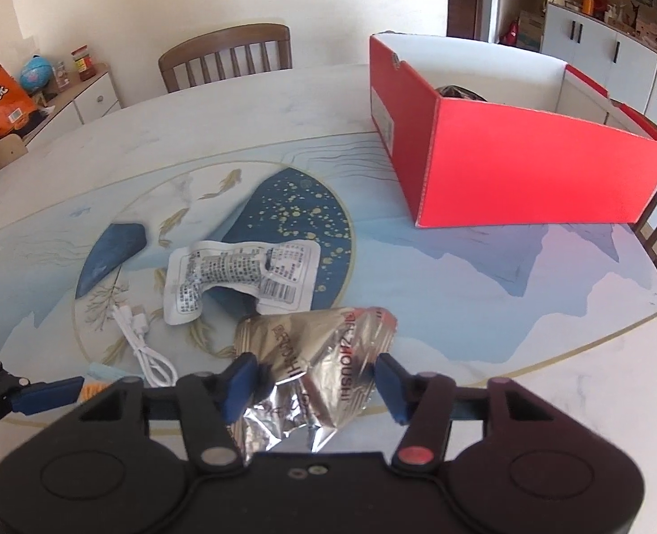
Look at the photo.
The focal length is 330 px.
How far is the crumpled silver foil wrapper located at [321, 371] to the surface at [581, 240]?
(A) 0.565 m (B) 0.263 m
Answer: (B) 0.263 m
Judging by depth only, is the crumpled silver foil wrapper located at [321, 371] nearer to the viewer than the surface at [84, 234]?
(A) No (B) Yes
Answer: (B) Yes
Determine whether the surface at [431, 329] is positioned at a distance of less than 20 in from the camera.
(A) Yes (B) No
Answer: (A) Yes
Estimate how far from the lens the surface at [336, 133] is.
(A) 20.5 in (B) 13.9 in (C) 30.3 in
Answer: (B) 13.9 in
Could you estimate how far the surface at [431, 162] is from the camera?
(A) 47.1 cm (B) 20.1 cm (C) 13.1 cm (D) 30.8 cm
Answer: (B) 20.1 cm
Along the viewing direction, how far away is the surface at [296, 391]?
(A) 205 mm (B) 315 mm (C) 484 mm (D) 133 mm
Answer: (D) 133 mm
